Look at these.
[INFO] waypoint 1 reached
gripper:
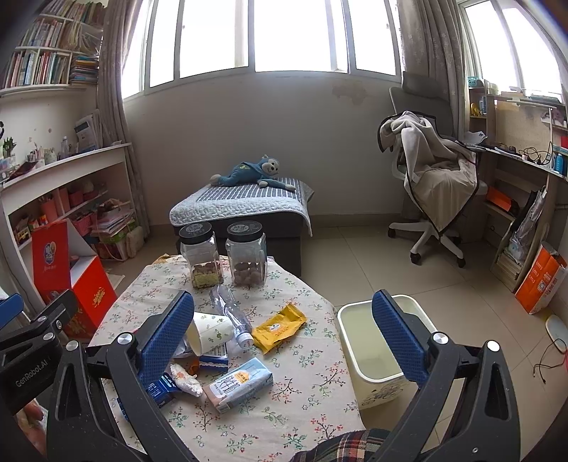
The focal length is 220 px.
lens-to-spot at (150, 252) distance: 127.8 cm.
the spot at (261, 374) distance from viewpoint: 31.7 cm.
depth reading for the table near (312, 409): 27.6 cm.
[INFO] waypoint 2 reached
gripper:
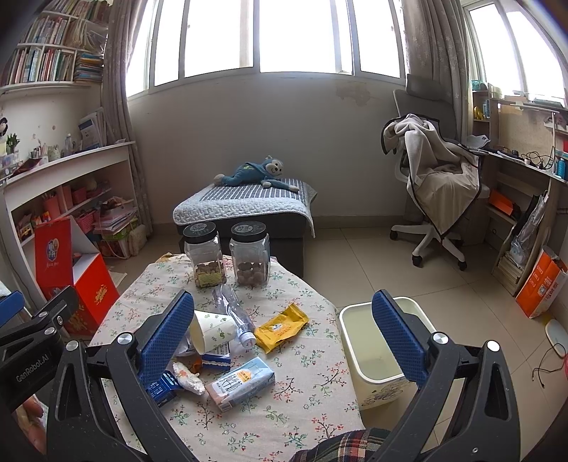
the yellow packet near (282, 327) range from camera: 45.0 cm.
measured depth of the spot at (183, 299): 9.9 cm.
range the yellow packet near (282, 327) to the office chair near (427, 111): 149.7 cm.
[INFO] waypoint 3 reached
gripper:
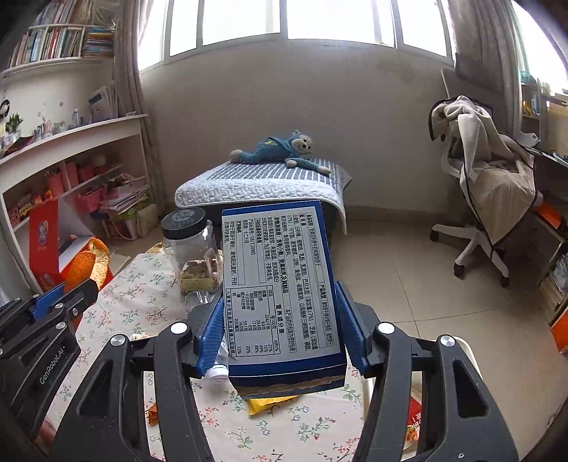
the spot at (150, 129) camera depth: 110.1 cm.
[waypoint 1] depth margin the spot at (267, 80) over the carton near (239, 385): 81.7 cm.
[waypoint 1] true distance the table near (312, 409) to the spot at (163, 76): 179.4 cm.
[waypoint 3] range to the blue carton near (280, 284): 10.4 cm.
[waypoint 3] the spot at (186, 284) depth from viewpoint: 42.0 cm.
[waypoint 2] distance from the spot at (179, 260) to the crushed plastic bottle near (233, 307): 34.7 cm.
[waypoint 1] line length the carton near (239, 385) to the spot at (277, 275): 35.9 cm.
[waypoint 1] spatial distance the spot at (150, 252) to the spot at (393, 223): 165.3 cm.
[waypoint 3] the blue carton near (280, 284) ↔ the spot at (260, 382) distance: 5.1 cm.
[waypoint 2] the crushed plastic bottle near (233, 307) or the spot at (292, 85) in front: The crushed plastic bottle near (233, 307).
